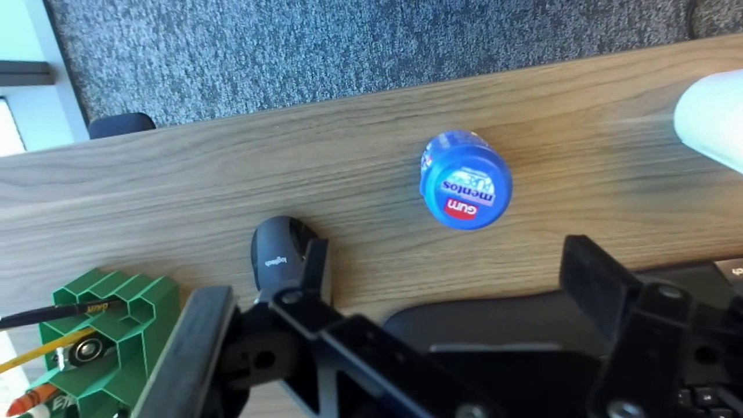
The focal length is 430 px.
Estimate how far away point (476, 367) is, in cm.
9.1
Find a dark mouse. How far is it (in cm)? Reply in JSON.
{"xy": [282, 235], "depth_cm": 37.0}
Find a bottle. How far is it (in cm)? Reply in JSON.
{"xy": [465, 173], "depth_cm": 26.0}
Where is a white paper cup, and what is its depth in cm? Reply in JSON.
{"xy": [708, 114], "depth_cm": 28.3}
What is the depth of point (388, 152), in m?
0.364
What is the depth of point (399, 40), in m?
1.025
